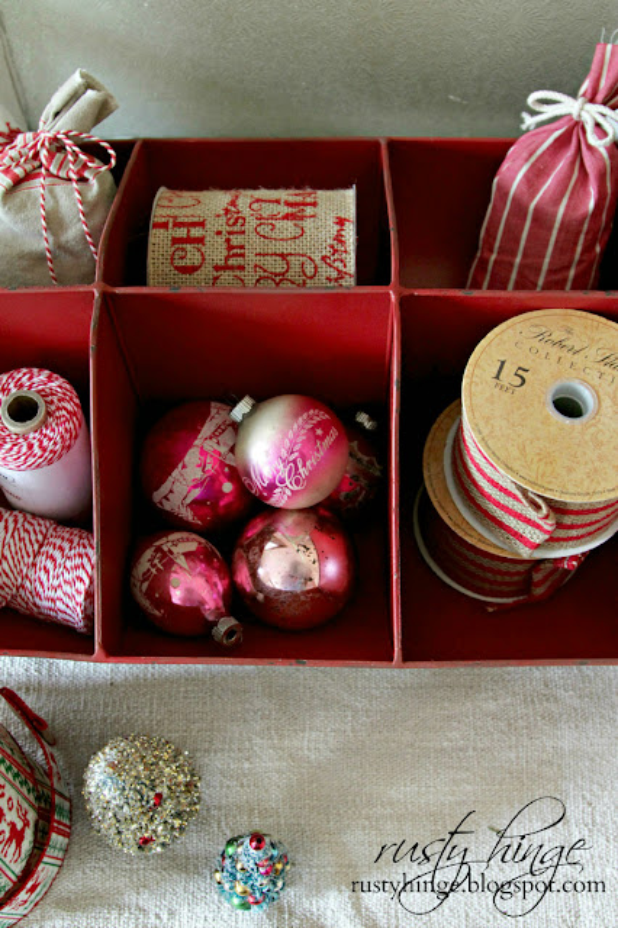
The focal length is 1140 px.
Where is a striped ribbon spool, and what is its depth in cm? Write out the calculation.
Location: (469, 543)
Edge pixels: (422, 460), (524, 602)
Size in the image = sqrt((524 - 422)^2 + (602 - 460)^2) = 175 px
Real size: about 8.2 cm
Distance = focal length * real size / size in the image = 1140 * 8.2 / 175 = 53.4 cm
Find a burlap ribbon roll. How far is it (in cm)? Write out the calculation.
Location: (253, 238)
Edge pixels: (148, 239), (354, 237)
Size in the image = sqrt((354 - 148)^2 + (239 - 237)^2) = 206 px
Real size: about 9.6 cm
Distance = focal length * real size / size in the image = 1140 * 9.6 / 206 = 53.1 cm
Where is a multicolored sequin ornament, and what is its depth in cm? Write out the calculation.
Location: (141, 793)
Edge pixels: (125, 738), (157, 851)
Size in the image = sqrt((157 - 125)^2 + (851 - 738)^2) = 117 px
Real size: about 5.0 cm
Distance = focal length * real size / size in the image = 1140 * 5.0 / 117 = 48.7 cm
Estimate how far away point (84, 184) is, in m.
0.529
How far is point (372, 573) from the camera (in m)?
0.560
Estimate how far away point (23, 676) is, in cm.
54.4
